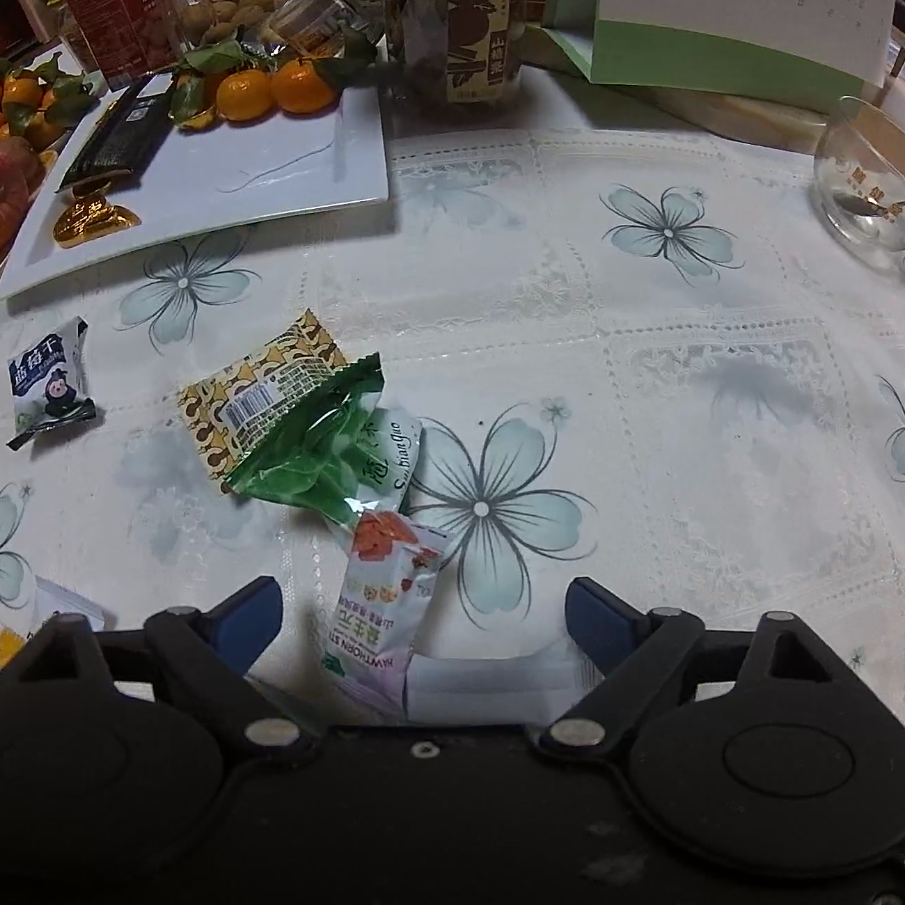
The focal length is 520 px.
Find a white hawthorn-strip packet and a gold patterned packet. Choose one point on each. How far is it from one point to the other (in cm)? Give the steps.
White hawthorn-strip packet: at (381, 613), depth ≈ 15.1 cm
Gold patterned packet: at (262, 390), depth ≈ 19.1 cm
Offset across the image ≈ 8.7 cm
Depth offset = 19.1 - 15.1 = 4.0 cm
Straight-line distance = √(offset across the image² + depth offset²) = √(8.7² + 4.0²) = 9.6 cm
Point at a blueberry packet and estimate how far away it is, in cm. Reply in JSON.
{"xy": [50, 390], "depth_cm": 19.3}
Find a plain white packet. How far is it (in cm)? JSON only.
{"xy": [485, 686], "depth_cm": 15.2}
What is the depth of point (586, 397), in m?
0.205
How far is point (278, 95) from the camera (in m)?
0.261
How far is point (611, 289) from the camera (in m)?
0.223
